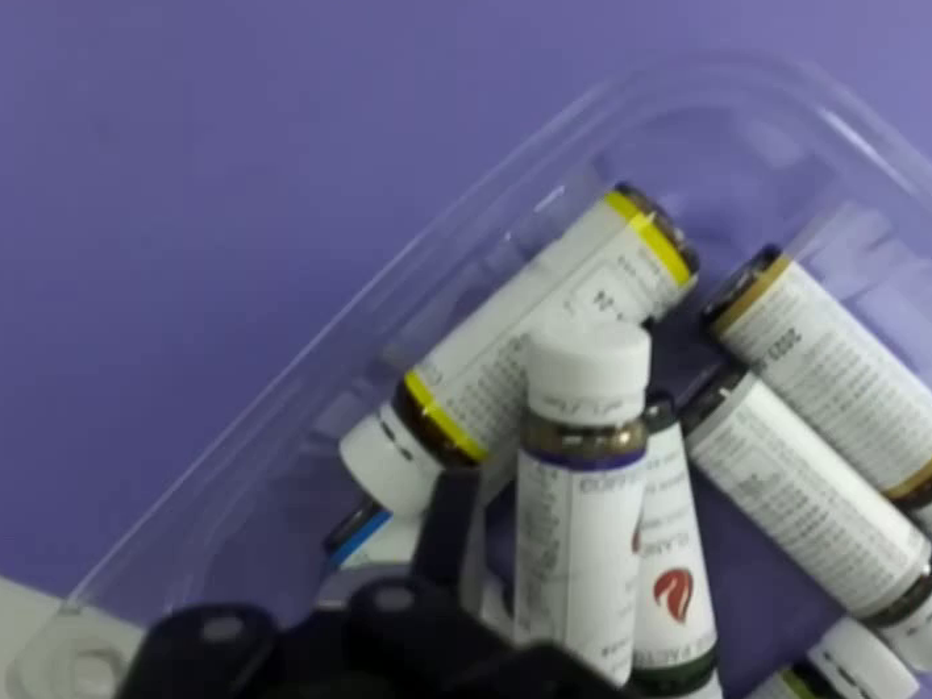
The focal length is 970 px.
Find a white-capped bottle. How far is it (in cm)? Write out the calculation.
Location: (764, 457)
Endpoints: (795, 560), (867, 484)
Span in the image = √((867 - 795)² + (560 - 484)²) = 105 px
Real span ≈ 2.2 cm
Distance = focal length · real span / span in the image = 970 · 2.2 / 105 = 20.3 cm
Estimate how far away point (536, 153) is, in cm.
23.0
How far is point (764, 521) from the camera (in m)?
0.210
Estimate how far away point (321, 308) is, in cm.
23.2
